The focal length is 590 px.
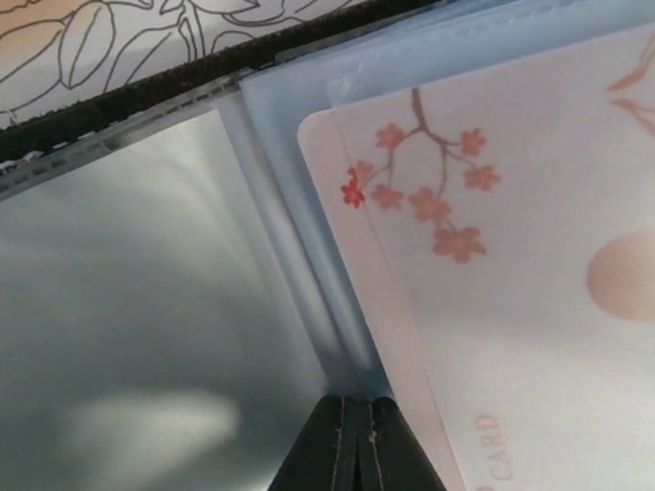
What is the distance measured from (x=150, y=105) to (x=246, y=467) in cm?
5.6

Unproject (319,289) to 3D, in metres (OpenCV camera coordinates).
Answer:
(-0.001, 0.006, 0.085)

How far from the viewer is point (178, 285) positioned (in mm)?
81

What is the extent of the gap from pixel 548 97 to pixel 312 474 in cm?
5.1

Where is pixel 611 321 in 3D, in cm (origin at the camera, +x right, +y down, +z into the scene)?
(3.8, 1.0, 7.7)

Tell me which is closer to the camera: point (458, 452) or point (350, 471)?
point (350, 471)

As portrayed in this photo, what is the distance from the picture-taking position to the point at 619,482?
0.090 meters

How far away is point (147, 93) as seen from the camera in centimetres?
7.4

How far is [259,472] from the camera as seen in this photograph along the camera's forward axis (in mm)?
94

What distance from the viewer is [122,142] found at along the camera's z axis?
0.074 m

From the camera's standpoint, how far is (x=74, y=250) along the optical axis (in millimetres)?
76

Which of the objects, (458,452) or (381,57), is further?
(458,452)

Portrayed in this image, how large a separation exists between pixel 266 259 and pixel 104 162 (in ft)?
0.081

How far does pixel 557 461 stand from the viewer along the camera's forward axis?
0.298 ft

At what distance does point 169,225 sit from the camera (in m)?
0.078

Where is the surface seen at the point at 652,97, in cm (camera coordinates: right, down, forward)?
(3.5, -1.6, 6.1)

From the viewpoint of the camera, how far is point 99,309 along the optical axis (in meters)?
0.079

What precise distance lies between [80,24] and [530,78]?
2.13 inches

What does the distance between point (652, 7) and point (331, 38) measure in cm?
3.9

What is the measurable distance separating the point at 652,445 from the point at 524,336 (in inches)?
1.04
